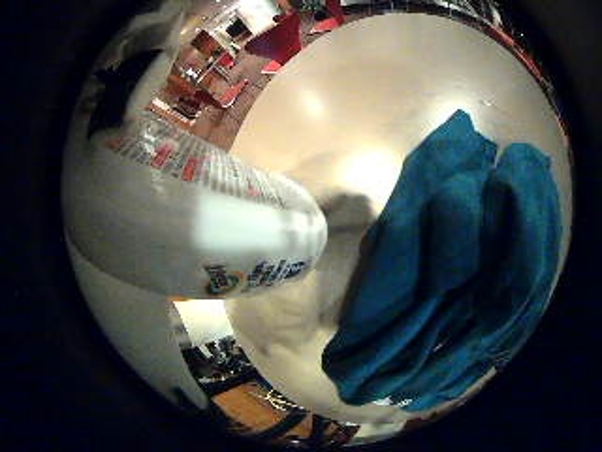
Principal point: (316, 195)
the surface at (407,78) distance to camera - 13 cm
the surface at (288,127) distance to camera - 17 cm
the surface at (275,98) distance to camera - 21 cm
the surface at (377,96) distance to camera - 14 cm
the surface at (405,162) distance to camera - 9 cm
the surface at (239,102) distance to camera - 193 cm
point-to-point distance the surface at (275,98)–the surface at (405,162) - 23 cm
